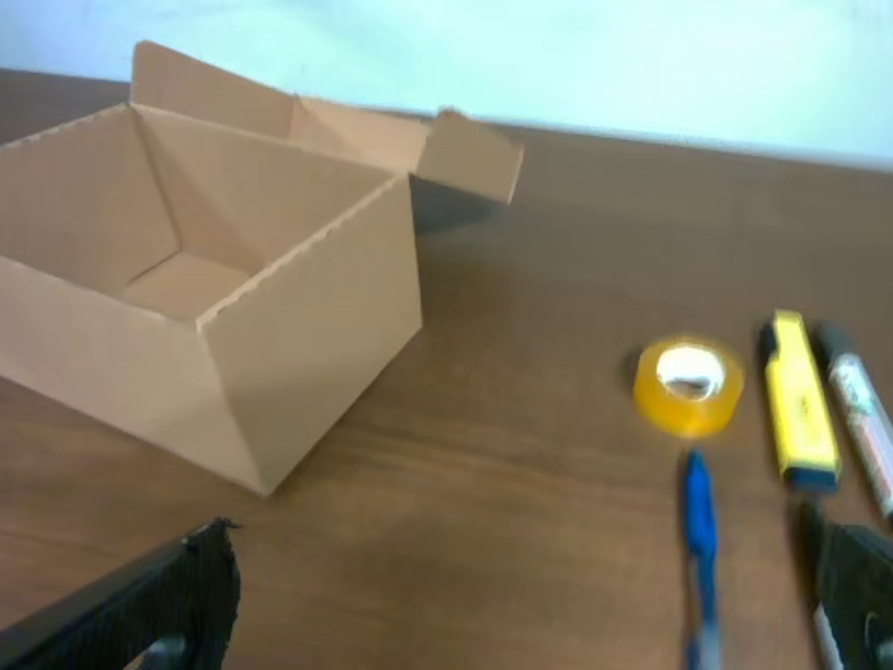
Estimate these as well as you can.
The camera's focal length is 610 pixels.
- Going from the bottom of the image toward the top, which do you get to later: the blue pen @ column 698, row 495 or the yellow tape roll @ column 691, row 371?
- The yellow tape roll.
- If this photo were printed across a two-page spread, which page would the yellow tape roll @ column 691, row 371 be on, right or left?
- Right.
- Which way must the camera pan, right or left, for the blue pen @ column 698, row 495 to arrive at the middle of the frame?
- Right.
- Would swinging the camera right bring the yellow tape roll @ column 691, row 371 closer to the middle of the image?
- Yes.
